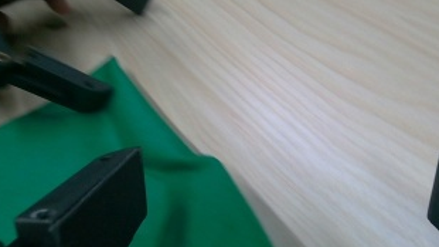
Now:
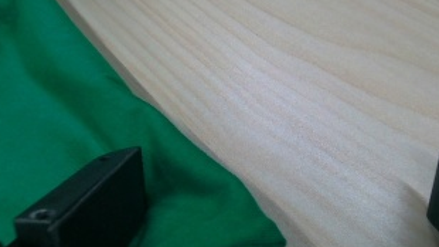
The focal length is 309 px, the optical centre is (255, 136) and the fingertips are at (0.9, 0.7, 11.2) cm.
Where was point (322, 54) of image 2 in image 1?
[383, 108]
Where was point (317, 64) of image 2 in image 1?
[380, 116]
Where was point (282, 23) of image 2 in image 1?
[351, 81]
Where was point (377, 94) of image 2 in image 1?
[429, 142]
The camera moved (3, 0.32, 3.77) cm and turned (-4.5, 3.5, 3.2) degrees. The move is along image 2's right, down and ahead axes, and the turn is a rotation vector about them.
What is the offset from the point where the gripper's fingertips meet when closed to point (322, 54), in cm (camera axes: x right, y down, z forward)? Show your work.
Same point in image 1: (383, 108)
Lens distortion: small
Corrected for the turn = (383, 108) rotated by (4.5, -3.5, -3.2) degrees = (360, 78)
Shift in x = 360 - 322 = 38 px
Pixels from centre = 360 - 255 = 105 px
Depth = (focal length × move right - pixels from centre × move ahead) / shift = (309 × 3 - 105 × 3.77) / 38 = (927 - 395.85) / 38 = 531.15 / 38 = 14.0 cm
Right of the camera = (x - centre x) × depth / focal length = (322 - 255) × 14.0 / 309 = 3.0 cm
Down from the camera = (y - centre y) × depth / focal length = (54 - 136) × 14.0 / 309 = -3.7 cm
From the fingertips = (right, down, depth) - fingertips = (3.0, -3.7, 14.0) - (0.9, 0.7, 11.2) = (2.1, -4.4, 2.8) cm
Is that point where the fingertips would close? no
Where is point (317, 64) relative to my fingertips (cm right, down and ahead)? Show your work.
Same point in image 1: (380, 116)
Lens distortion: small
Corrected for the turn = (380, 116) rotated by (4.5, -3.5, -3.2) degrees = (358, 86)
Shift in x = 358 - 317 = 41 px
Pixels from centre = 358 - 255 = 103 px
Depth = (focal length × move right - pixels from centre × move ahead) / shift = (309 × 3 - 103 × 3.77) / 41 = (927 - 388.31) / 41 = 538.69 / 41 = 13.1 cm
Right of the camera = (x - centre x) × depth / focal length = (317 - 255) × 13.1 / 309 = 2.6 cm
Down from the camera = (y - centre y) × depth / focal length = (64 - 136) × 13.1 / 309 = -3.1 cm
From the fingertips = (right, down, depth) - fingertips = (2.6, -3.1, 13.1) - (0.9, 0.7, 11.2) = (1.7, -3.8, 1.9) cm
Is that point where the fingertips would close? no
